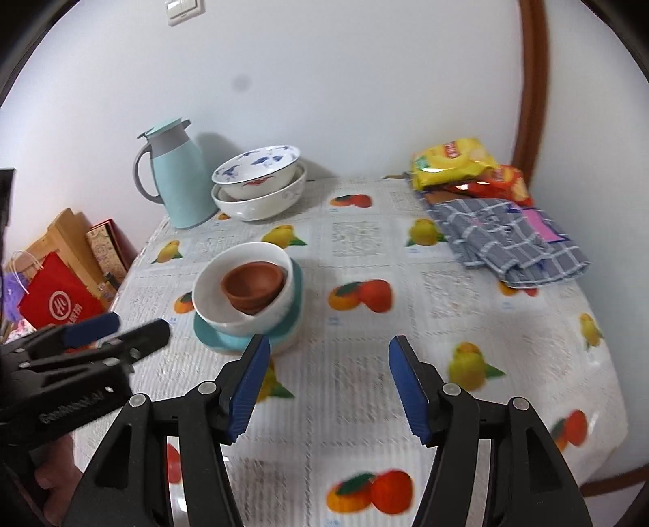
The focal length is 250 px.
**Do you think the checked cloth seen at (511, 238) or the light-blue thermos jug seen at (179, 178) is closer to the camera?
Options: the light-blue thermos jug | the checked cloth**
the checked cloth

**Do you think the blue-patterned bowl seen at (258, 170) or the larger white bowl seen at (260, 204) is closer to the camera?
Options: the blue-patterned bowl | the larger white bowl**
the larger white bowl

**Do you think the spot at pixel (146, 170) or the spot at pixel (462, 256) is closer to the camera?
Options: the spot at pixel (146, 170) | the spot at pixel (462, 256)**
the spot at pixel (462, 256)

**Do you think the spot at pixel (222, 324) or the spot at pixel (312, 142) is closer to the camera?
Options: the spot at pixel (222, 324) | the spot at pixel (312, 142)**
the spot at pixel (222, 324)

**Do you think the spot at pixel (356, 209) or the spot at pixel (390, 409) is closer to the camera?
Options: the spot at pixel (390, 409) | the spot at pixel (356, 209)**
the spot at pixel (390, 409)

